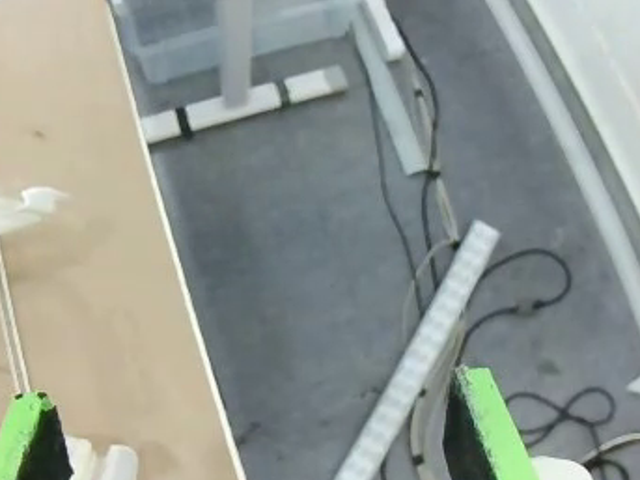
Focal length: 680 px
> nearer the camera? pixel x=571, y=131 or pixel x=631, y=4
pixel x=631, y=4
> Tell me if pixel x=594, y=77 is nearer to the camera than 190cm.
yes
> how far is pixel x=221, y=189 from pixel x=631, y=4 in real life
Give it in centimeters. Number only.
96
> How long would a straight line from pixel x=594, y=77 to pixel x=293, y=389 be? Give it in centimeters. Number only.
98
